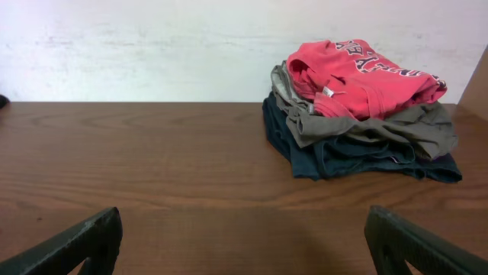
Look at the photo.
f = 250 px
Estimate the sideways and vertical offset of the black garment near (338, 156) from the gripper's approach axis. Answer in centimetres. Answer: 13.7 cm right / 10.4 cm down.
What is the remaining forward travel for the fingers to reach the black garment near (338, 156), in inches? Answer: 9.5 in.
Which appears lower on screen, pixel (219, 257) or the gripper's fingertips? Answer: Pixel (219, 257).
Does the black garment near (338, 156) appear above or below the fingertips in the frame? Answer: Above.
